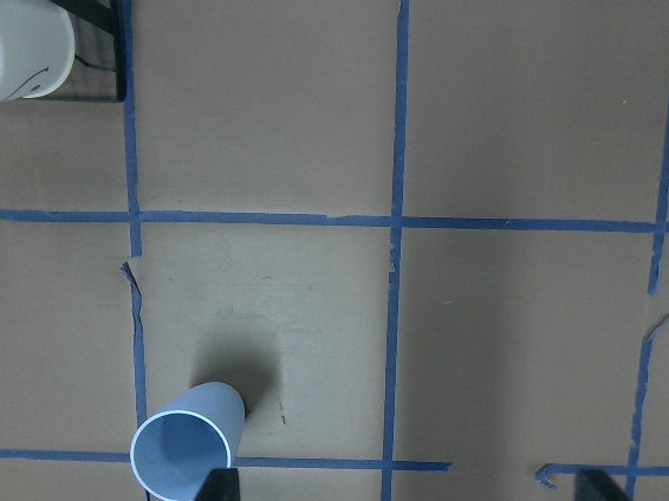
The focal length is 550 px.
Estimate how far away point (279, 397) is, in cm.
53.2
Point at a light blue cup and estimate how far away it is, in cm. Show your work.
Pixel: (189, 440)
Opposite edges: (142, 485), (240, 396)
Size in pixels = √((240 − 142)² + (485 − 396)²) = 132 px
Actual size ≈ 11.3 cm
Depth = focal length × actual size / size in pixels = 550 × 11.3 / 132 = 47.1 cm
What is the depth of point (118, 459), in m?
0.545
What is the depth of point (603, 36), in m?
0.476
